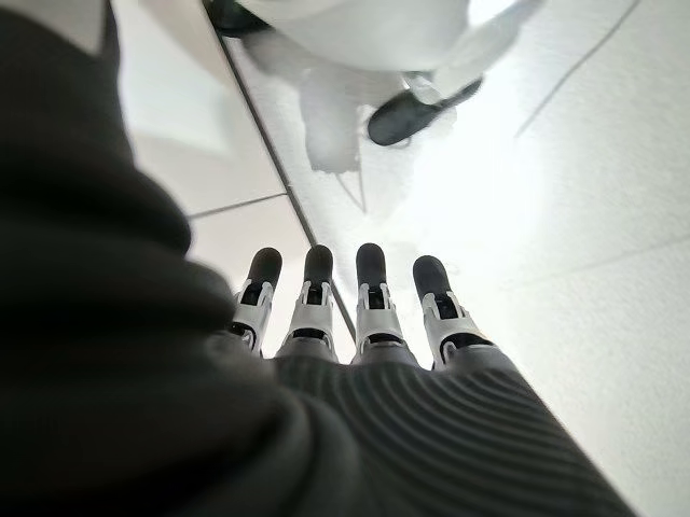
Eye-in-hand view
viewer distance to pixel [247, 84]:
603mm
3D dist pixel [292, 208] to pixel [247, 84]:
264mm
line length pixel [622, 433] to pixel [141, 30]:
954mm
